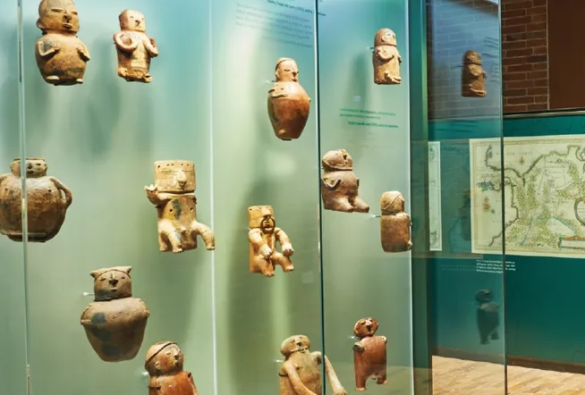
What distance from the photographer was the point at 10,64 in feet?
8.19

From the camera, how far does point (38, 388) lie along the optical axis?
2.48 m

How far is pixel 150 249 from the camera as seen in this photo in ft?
9.27

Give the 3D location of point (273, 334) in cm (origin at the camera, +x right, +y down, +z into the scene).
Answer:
(-8, 54, 319)

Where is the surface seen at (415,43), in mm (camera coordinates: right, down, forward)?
(597, -749, 3892)

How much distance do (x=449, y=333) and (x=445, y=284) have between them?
0.25m

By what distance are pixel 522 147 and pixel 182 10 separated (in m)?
4.14

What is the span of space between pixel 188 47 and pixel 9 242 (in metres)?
0.98

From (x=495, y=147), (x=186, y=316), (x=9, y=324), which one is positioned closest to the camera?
(x=9, y=324)

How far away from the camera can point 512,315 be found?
653 centimetres

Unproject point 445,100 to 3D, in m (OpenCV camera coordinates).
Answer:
(0.76, -0.48, 3.98)

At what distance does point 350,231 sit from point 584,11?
207 inches

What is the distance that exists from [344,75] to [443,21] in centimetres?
75

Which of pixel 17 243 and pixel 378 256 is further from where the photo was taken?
pixel 378 256

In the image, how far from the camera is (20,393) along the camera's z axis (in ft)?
8.16

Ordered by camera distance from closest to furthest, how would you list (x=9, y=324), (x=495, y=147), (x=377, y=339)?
(x=9, y=324) → (x=377, y=339) → (x=495, y=147)

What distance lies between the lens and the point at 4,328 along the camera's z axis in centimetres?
246

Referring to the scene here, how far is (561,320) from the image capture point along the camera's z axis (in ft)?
20.6

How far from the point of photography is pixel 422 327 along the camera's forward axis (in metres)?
4.00

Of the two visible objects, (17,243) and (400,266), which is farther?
(400,266)

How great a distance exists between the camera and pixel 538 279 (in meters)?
6.37

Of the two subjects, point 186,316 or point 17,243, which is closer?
point 17,243

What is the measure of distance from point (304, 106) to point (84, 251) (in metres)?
1.04
